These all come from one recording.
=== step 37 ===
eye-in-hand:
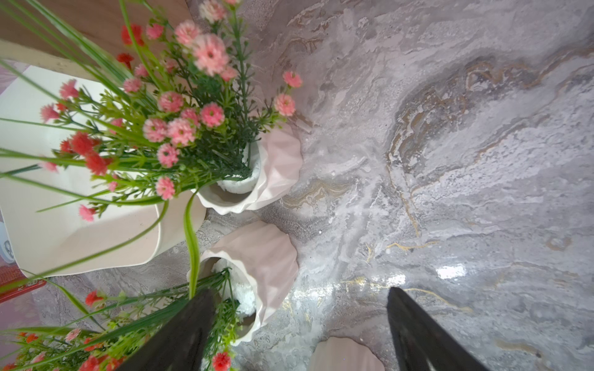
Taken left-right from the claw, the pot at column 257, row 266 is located four centimetres to the left.
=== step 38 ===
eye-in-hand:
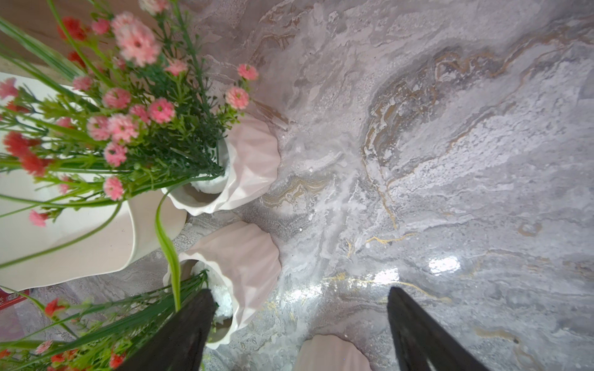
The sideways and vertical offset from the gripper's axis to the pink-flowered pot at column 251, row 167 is four centimetres to the left and two centimetres up.
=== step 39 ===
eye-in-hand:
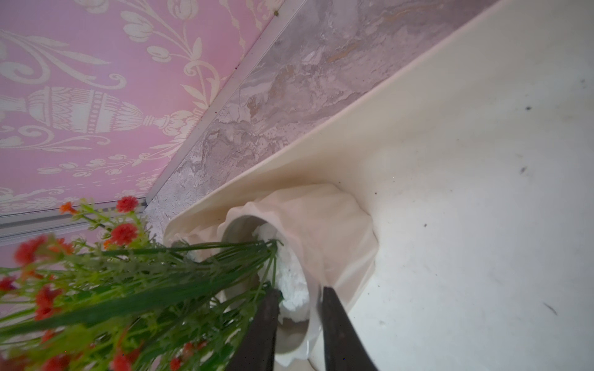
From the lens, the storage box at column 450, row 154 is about twelve centimetres away.
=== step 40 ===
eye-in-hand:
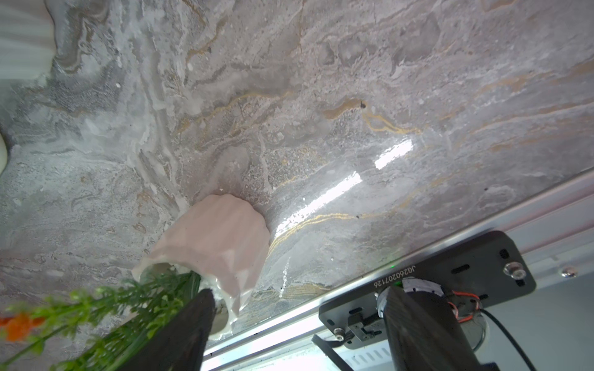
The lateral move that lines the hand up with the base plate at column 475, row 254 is fifteen centimetres to the right.
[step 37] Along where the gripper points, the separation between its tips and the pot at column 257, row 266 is seven centimetres.
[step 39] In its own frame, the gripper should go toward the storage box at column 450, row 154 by nine centimetres to the right and five centimetres up.
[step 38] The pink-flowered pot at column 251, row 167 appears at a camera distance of eighteen centimetres.
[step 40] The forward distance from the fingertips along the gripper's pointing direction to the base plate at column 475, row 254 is seven centimetres.
